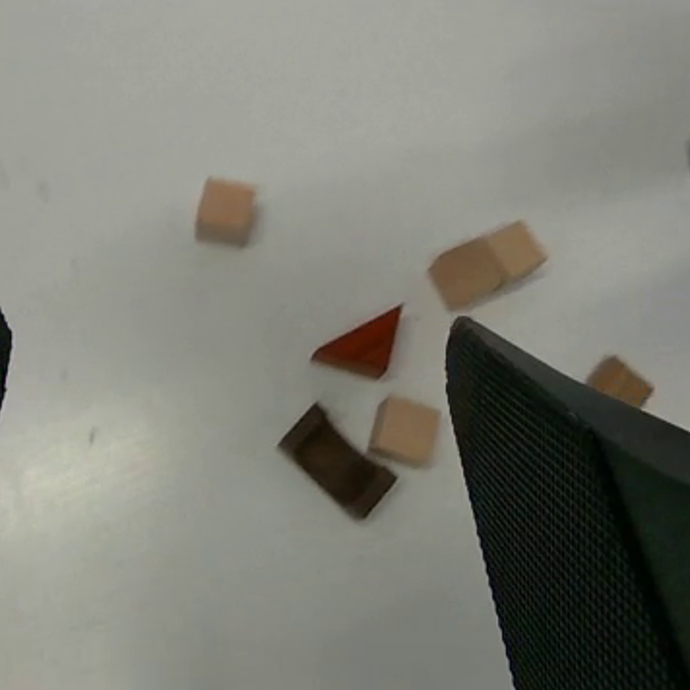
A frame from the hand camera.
> What does the tan cube near <227, 200> measure across in m?
0.035 m
> What's the depth to the tan cube near <227, 200> in m?
0.461 m
